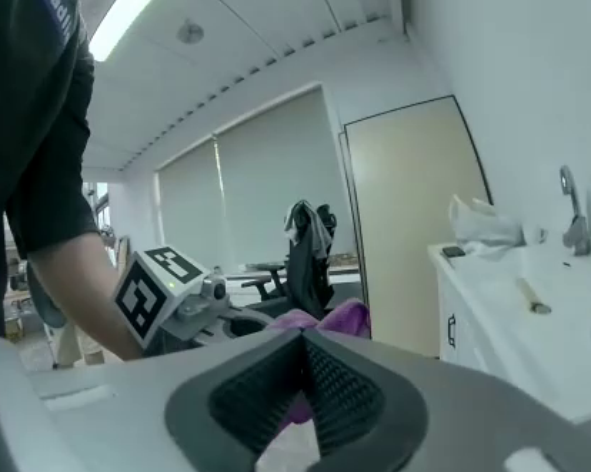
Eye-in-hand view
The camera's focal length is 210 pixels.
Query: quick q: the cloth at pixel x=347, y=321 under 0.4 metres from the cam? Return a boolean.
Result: True
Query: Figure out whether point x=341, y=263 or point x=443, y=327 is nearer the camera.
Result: Point x=443, y=327.
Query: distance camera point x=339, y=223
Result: 2.33 metres.
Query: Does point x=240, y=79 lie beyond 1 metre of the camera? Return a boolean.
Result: True
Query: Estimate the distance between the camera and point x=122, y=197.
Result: 4.21 metres.
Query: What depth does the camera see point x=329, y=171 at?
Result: 2.31 metres.
